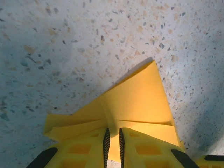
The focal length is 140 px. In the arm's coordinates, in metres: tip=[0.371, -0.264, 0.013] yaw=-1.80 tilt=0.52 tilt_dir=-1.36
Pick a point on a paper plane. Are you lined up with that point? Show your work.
Paper plane: at (140, 98)
Where the gripper would land: (112, 132)
Error right in the image ≈ 0.022 m
Error up in the image ≈ 0.021 m
Image right, in the arm's axes = (cos(yaw), sin(yaw)) = (cos(-1.80), sin(-1.80)) = (-0.227, -0.974)
Image up, in the arm's axes = (-sin(yaw), cos(yaw)) = (0.974, -0.227)
Move = error right · image right + error up · image up = 0.022 · (-0.227, -0.974) + 0.021 · (0.974, -0.227) = (0.015, -0.026) m
Goal = tip + move = (0.371, -0.264) + (0.015, -0.026) = (0.386, -0.290) m
Length of the move = √(0.015² + (-0.026)²) = 0.030 m
Lined up (within 0.02 m)? 0.030 ≥ 0.02, so no
